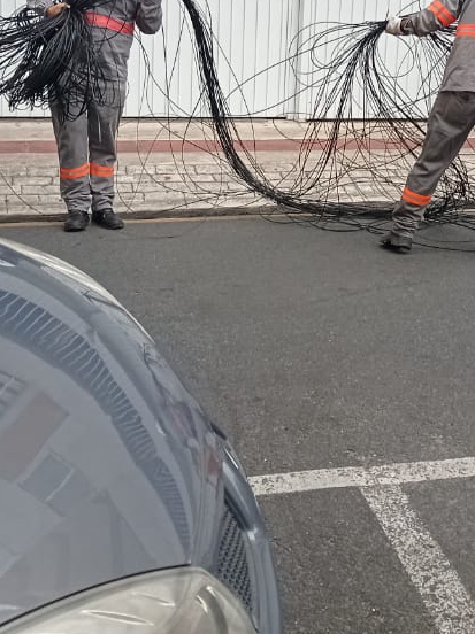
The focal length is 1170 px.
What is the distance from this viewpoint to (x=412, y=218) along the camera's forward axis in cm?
717

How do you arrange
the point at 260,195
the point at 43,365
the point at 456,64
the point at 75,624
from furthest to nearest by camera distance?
the point at 260,195
the point at 456,64
the point at 43,365
the point at 75,624

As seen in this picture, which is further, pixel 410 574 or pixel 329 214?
pixel 329 214

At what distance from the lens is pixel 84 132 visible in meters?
7.39

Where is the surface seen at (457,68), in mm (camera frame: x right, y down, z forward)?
(1324, -1500, 6912)

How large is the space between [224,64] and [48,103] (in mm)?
3861

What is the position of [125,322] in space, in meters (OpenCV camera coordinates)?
(-0.25, 0.01, 2.70)

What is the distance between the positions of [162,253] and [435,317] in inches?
73.6

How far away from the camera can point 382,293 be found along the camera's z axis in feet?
20.6

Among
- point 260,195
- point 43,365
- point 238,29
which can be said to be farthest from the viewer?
point 238,29

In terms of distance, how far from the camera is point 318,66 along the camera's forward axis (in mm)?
10987

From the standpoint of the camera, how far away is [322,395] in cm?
490

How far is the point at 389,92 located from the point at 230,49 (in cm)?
272

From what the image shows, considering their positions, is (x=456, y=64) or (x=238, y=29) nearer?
(x=456, y=64)

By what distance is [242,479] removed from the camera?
2.44 m

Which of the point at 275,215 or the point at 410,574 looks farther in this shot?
the point at 275,215

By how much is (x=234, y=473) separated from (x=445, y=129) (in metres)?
4.99

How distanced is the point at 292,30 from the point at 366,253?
4546 millimetres

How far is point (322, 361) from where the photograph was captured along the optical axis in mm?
5275

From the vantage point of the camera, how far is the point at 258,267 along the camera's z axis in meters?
6.76

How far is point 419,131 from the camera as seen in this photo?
8764 millimetres

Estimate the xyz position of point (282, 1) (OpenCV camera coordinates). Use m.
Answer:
(0.41, -2.98, 10.85)

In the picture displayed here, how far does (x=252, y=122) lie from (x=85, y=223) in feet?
13.3
